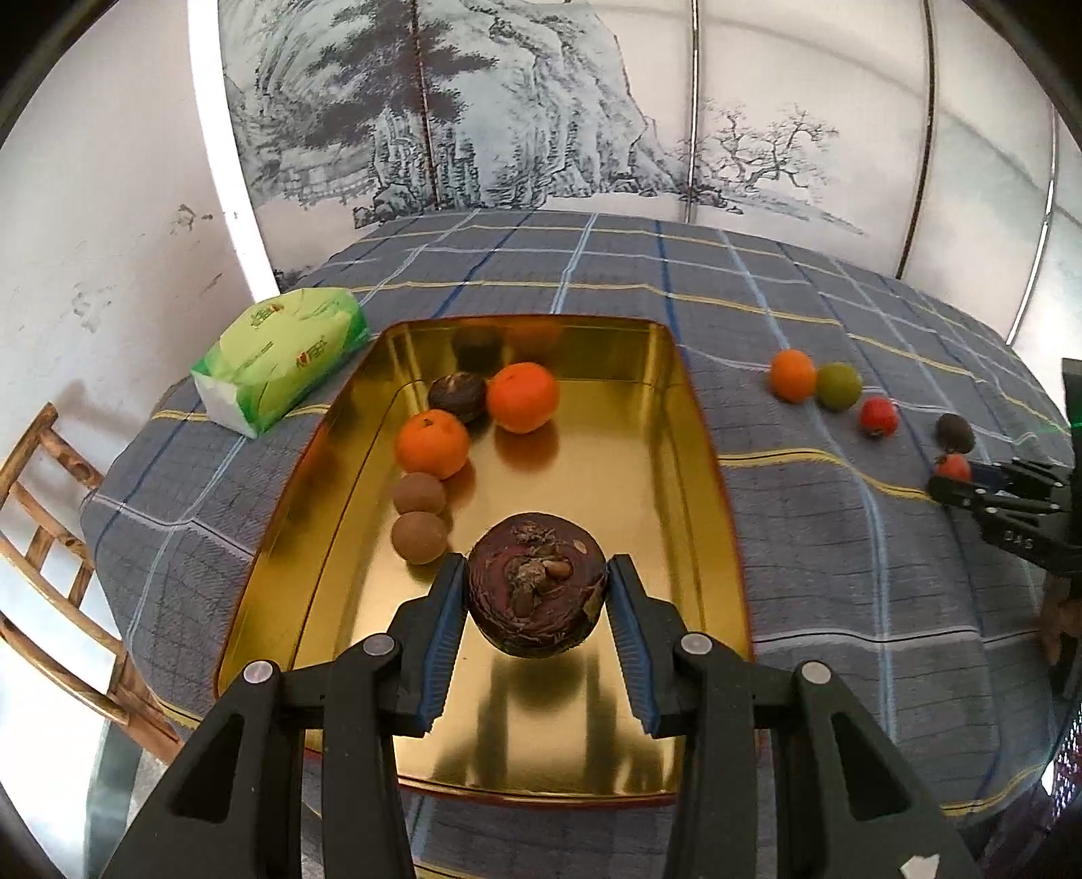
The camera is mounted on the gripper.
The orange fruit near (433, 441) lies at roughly 20 centimetres from the camera.
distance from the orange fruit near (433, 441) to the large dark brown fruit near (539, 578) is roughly 12 centimetres
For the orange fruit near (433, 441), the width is 4 centimetres.
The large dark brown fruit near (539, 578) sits 10 centimetres from the camera.
